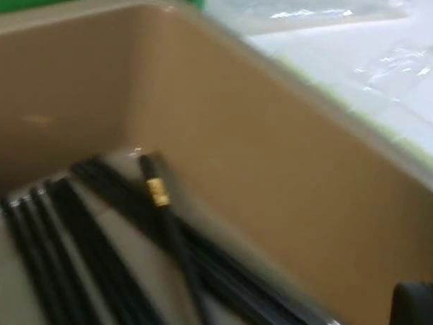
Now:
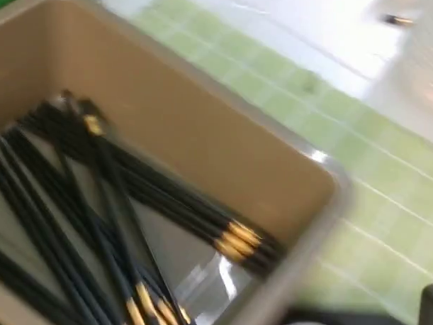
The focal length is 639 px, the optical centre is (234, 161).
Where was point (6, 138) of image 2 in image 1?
[49, 189]
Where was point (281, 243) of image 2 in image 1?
out of view
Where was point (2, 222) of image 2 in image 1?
[14, 320]
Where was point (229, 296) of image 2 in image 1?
out of view
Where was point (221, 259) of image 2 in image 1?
out of view
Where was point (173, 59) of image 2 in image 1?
[323, 102]
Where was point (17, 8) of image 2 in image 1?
[103, 2]
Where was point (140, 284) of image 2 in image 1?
out of view
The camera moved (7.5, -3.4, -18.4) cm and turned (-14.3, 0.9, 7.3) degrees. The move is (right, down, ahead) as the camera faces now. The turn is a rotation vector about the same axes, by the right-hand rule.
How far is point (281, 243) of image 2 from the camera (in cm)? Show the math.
In image 1: out of view, so can't triangulate
Estimated depth ≈ 49.1 cm
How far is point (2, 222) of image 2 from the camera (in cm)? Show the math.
In image 1: (14, 320)
Lens distortion: small
With the camera's turn undone = (14, 320) rotated by (14.3, -0.9, -7.3) degrees = (22, 184)
Parallax in y = 184 - 222 = -38 px
Pixels from centre = 184 - 161 = 23 px
Depth = (focal length * move down - pixels from centre * move ahead) / parallax = (639 * (-3.4) - 23 * (-18.4)) / (-38) = (-2172.6 - (-423.2)) / (-38) = -1749.4 / (-38) = 46.0 cm
